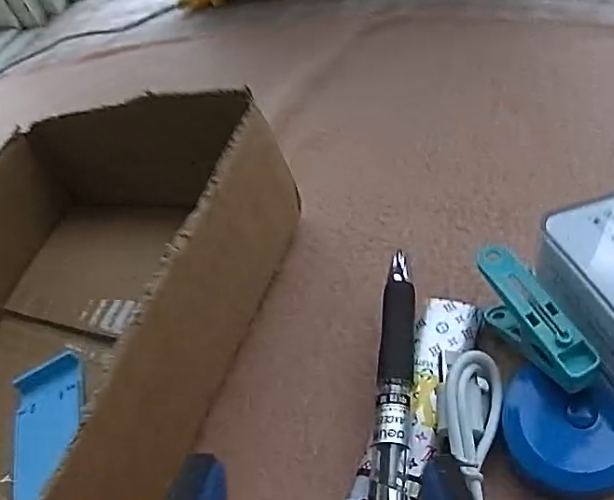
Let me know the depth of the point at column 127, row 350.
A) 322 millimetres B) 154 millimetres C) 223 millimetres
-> B
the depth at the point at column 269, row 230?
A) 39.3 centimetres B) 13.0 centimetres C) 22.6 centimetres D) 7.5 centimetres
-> C
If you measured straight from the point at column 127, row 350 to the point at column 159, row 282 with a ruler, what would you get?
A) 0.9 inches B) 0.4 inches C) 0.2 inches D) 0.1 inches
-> A
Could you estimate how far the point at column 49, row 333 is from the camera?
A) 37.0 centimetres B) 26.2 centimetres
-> B
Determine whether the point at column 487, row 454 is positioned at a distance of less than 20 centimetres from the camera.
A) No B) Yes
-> B
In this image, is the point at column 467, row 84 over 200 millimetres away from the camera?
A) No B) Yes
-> B
